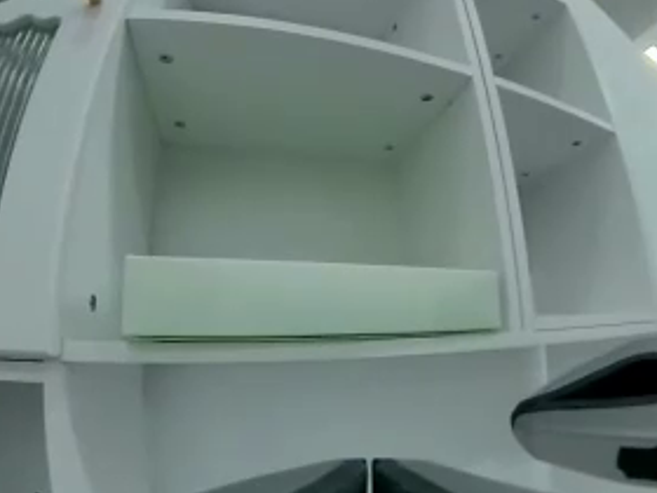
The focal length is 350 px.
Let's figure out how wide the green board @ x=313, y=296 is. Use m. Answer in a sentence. A gripper closing on the green board @ x=313, y=296 needs an opening of about 0.058 metres.
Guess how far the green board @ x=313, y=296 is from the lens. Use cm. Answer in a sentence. The green board @ x=313, y=296 is at a depth of 26.2 centimetres.
